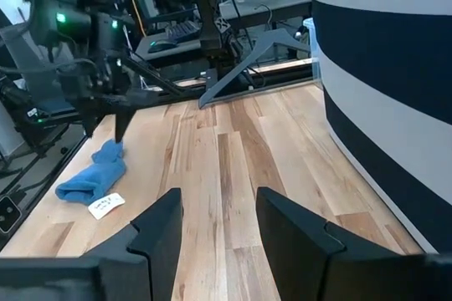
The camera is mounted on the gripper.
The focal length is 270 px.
Question: lateral delta fingertips to the sock
Use centimeters.
Answer: 18 left

Question: Need depth of the sock from the camera. Use centimeters. Just the number.
Answer: 44

